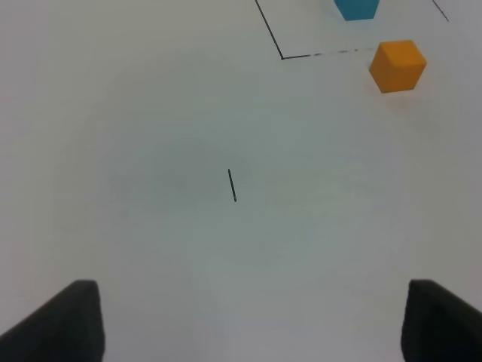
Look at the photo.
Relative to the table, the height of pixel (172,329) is 0 centimetres.
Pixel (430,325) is 25 centimetres above the table.
